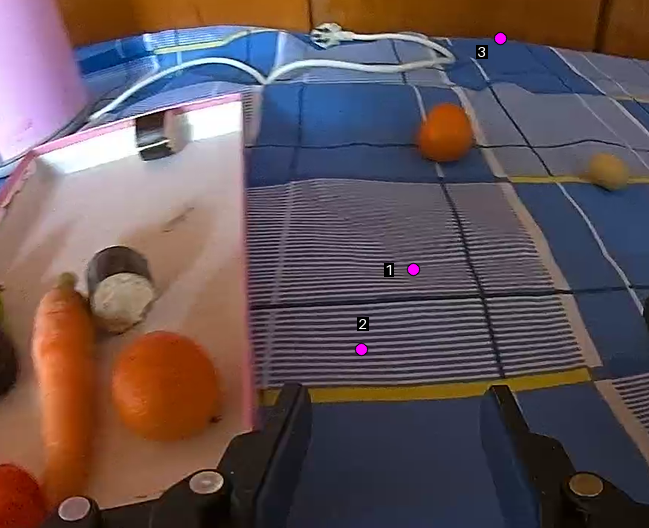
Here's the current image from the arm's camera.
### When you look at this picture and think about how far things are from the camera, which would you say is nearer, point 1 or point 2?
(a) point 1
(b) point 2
(b) point 2

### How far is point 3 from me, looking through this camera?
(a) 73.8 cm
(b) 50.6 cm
(b) 50.6 cm

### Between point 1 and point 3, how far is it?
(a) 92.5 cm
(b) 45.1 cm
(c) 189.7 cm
(b) 45.1 cm

